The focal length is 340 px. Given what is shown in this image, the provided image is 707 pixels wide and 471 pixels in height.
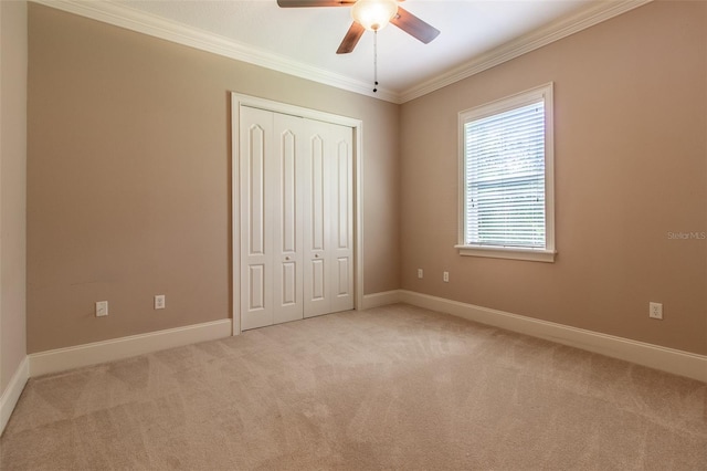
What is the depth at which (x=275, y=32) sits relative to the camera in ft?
10.6

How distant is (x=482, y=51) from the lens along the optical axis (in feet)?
11.9

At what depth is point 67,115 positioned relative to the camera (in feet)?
8.87

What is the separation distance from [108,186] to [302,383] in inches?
90.6

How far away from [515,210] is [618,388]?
1813 mm

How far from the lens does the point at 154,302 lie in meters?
3.08

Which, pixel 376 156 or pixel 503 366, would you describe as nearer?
pixel 503 366

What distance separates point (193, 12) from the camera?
2.95 metres

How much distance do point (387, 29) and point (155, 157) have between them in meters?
2.45

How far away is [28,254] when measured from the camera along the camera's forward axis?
2.55 meters

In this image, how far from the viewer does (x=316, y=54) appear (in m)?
3.66

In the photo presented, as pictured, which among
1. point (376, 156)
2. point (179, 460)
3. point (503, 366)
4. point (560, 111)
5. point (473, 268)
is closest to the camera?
point (179, 460)

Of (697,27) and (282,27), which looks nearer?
(697,27)

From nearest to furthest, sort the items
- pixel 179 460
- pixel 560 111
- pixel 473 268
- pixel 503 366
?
pixel 179 460 → pixel 503 366 → pixel 560 111 → pixel 473 268

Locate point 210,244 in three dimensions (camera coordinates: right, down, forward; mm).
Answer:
(-1434, 94, 3381)

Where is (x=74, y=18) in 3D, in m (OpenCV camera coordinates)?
(-2.26, -1.76, 2.73)

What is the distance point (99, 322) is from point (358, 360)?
2.19 metres

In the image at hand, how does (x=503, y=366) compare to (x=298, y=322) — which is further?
(x=298, y=322)

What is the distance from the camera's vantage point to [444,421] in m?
1.92

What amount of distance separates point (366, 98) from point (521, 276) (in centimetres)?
296

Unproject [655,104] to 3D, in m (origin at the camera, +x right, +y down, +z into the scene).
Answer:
(2.33, -1.01, 2.60)

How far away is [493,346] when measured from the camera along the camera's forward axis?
3.10 meters

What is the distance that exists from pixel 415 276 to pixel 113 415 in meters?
3.57
